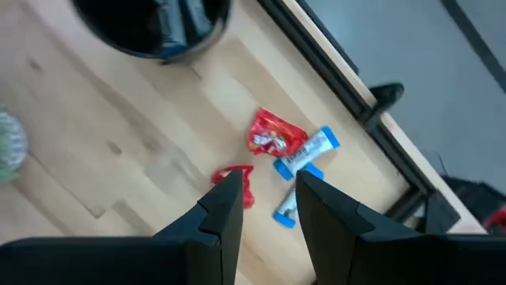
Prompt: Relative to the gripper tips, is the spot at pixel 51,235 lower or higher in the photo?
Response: lower

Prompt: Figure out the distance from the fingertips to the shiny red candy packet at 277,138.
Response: approximately 9.7 inches

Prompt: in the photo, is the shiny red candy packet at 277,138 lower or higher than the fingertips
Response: higher

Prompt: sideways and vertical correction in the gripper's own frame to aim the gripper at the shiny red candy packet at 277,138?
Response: right: 0.9 inches / down: 2.6 inches

